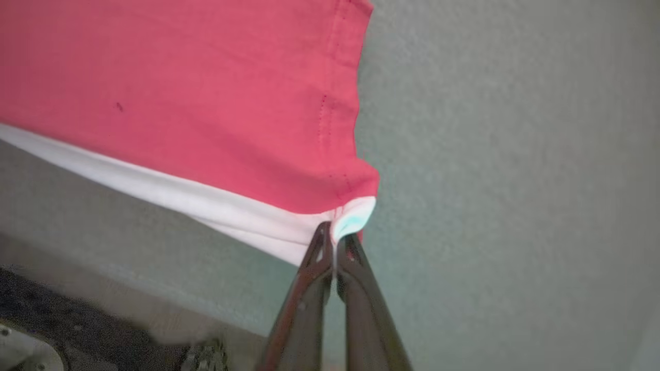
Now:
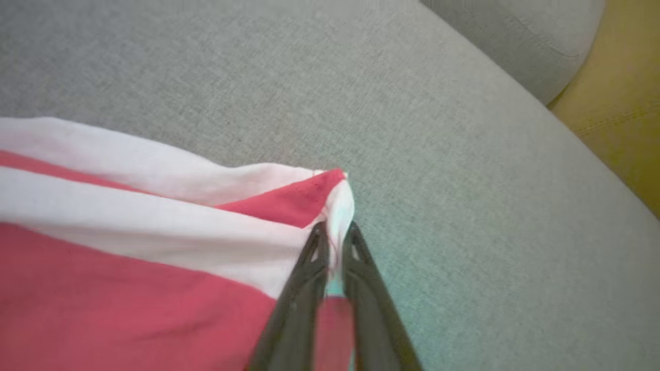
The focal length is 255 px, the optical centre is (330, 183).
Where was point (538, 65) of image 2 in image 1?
out of view
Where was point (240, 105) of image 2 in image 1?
out of view
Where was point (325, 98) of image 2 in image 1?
out of view
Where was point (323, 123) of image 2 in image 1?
out of view
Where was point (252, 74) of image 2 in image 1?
out of view
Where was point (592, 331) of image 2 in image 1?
[556, 25]
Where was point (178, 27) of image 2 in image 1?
out of view
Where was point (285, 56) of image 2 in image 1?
out of view
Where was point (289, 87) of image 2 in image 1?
out of view
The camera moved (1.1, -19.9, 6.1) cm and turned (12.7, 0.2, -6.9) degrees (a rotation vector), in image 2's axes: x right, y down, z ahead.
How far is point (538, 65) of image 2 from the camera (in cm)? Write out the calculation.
Same point in image 1: out of view, so can't triangulate
Depth ≈ 33.5 cm
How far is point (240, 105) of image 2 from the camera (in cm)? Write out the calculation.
Same point in image 1: out of view, so can't triangulate
Depth ≈ 16.3 cm
